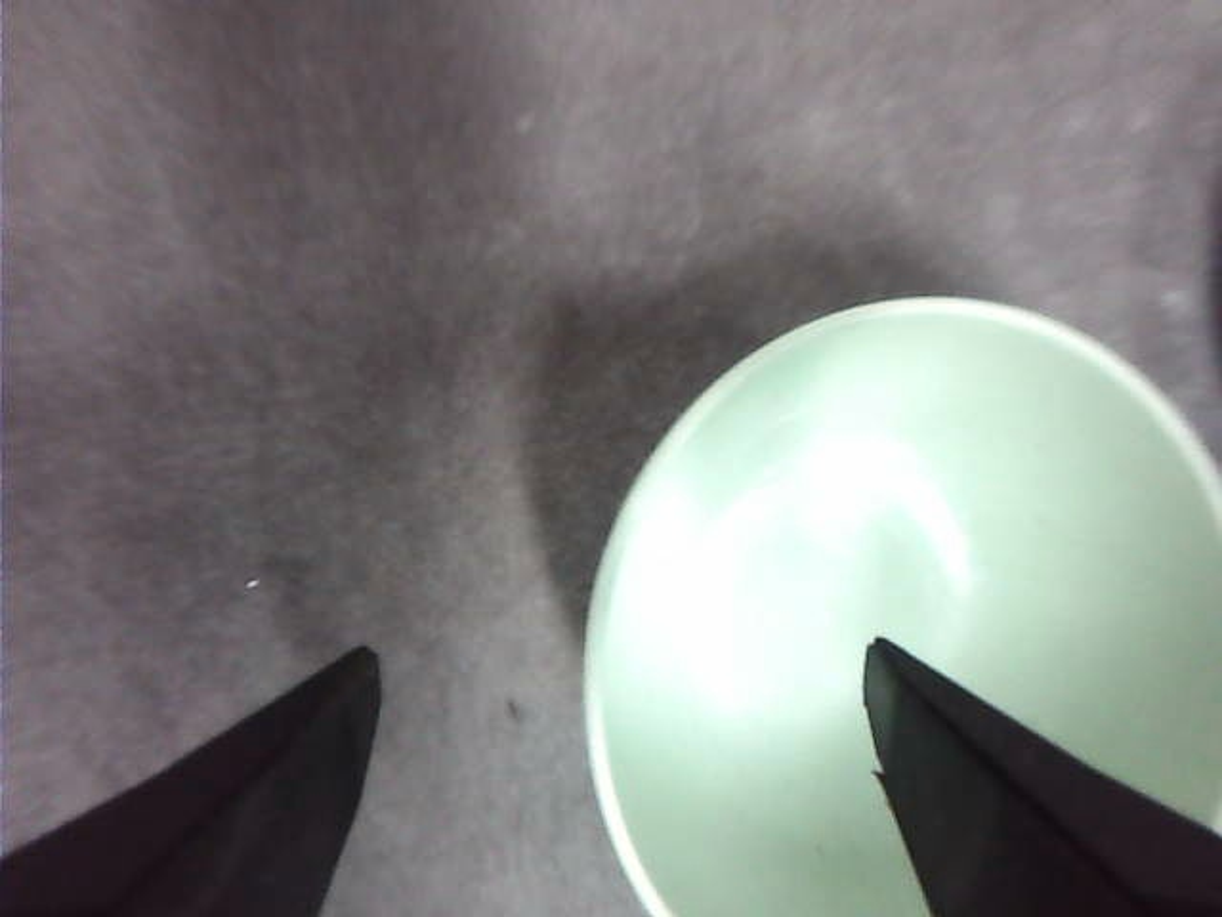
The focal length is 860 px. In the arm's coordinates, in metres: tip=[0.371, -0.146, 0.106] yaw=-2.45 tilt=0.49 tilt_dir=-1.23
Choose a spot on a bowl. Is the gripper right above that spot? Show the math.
Bowl: pixel (898, 614)
Going straight down, the gripper lands at: (602, 646)
Offset right in the image ≈ 0.078 m
Offset up in the image ≈ 0.000 m
Image right, in the arm's axes = (cos(yaw), sin(yaw)) = (cos(-2.45), sin(-2.45)) = (-0.770, -0.638)
Image up, in the arm's axes = (-sin(yaw), cos(yaw)) = (0.638, -0.770)
Move = offset right * image right + offset up * image up = 0.078 * (-0.770, -0.638) + 0.000 * (0.638, -0.770) = (-0.060, -0.050) m
Goal = tip + move = (0.371, -0.146) + (-0.060, -0.050) = (0.311, -0.196) m
Length of the move = sqrt((-0.060)^2 + (-0.050)^2) = 0.078 m
Lined up (within 0.02 m)? 0.078 >= 0.02, so no
